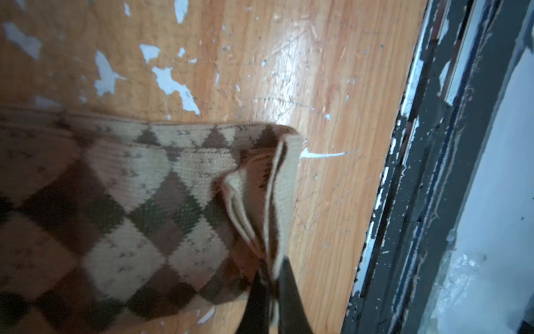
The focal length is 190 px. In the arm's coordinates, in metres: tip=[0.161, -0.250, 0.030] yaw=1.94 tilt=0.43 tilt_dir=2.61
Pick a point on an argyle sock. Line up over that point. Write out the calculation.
Argyle sock: at (150, 202)
Where the gripper would land: (258, 245)
Error right in the image ~ -0.052 m
Error up in the image ~ 0.035 m
Image right, in the arm's axes = (cos(yaw), sin(yaw)) = (cos(1.94), sin(1.94)) = (-0.361, 0.933)
Image up, in the arm's axes = (-sin(yaw), cos(yaw)) = (-0.933, -0.361)
Move = error right * image right + error up * image up = -0.052 * (-0.361, 0.933) + 0.035 * (-0.933, -0.361) = (-0.014, -0.061) m
Target = tip + move = (0.161, -0.250) + (-0.014, -0.061) = (0.147, -0.311) m
Distance to move = sqrt((-0.014)**2 + (-0.061)**2) = 0.063 m
Lined up before the move (within 0.02 m)? 0.063 >= 0.02, so no
